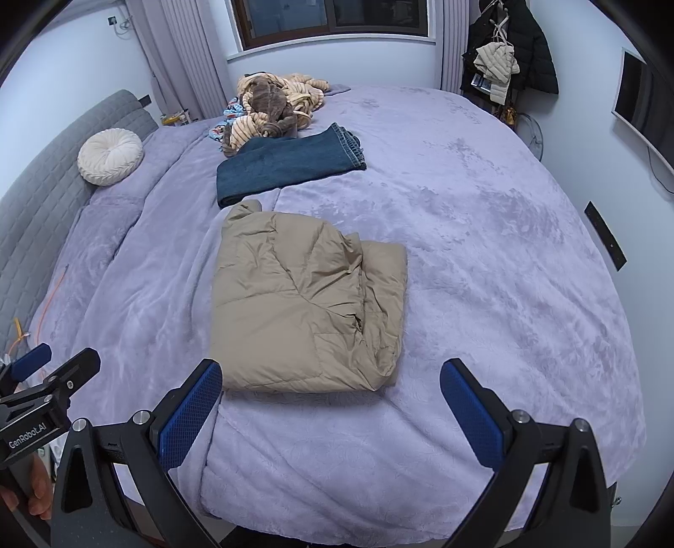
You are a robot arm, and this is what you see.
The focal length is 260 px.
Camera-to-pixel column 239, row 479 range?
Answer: about 29.3 centimeters
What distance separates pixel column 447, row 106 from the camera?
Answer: about 91.1 centimeters
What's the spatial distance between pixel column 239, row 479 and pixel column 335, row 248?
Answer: about 38.2 centimeters
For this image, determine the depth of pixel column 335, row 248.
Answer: about 37.6 centimeters
